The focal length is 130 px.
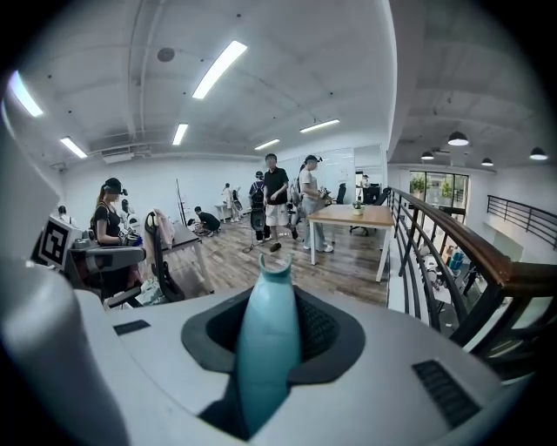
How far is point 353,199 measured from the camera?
405.5 centimetres

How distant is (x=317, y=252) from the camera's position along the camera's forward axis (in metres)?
2.237

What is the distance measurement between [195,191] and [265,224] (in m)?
3.567

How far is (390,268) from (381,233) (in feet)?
4.942

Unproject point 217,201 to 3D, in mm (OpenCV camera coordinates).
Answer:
(-2510, -812, 5159)

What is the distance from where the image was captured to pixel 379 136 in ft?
9.867

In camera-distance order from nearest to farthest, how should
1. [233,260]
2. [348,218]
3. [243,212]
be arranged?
[348,218], [233,260], [243,212]

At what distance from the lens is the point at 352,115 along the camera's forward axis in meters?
3.257

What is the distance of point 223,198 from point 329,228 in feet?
13.778

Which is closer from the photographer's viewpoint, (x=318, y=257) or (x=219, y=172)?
(x=318, y=257)

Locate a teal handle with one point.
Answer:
(265, 339)

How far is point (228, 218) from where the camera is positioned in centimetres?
555.9

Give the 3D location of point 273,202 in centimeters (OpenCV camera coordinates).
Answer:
(-6.7, -32.6, 228.1)

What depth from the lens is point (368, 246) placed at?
2100mm

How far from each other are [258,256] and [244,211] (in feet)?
13.412

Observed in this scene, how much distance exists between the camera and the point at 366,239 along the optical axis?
92.60 inches

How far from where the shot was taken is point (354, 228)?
9.696 feet
